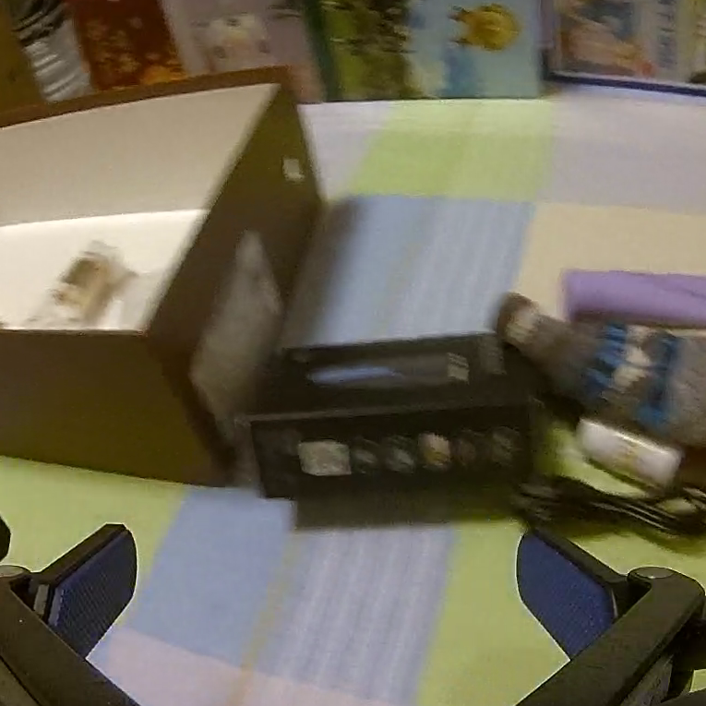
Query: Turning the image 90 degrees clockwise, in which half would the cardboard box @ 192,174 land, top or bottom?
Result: Top
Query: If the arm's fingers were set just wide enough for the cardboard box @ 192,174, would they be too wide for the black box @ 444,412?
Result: Yes
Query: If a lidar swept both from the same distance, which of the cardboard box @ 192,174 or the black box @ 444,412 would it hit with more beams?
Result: The cardboard box
